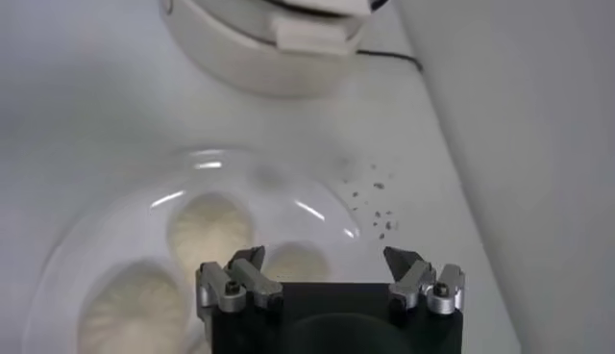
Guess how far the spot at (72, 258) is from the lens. 27.1 cm.
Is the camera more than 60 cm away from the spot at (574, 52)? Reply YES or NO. NO.
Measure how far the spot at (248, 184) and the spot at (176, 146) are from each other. 9.0 cm.
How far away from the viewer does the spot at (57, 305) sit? 25.8 cm.
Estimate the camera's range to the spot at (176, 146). 35.0 cm.
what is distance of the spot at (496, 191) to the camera 45.9 cm.
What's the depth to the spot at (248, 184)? 35.4 cm.
